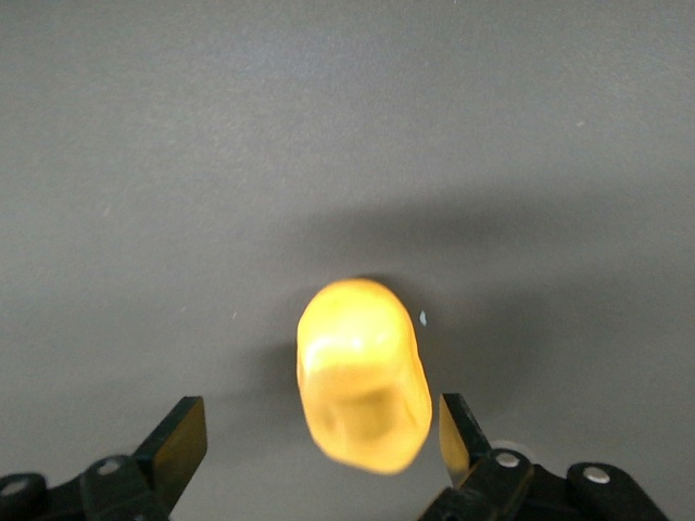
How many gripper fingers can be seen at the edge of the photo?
There are two gripper fingers.
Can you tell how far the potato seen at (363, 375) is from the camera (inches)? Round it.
7 inches.
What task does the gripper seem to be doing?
Picking up or releasing an object
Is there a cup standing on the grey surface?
No, there isn't
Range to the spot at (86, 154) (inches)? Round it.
8 inches.
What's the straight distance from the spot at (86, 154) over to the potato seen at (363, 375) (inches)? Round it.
7 inches.
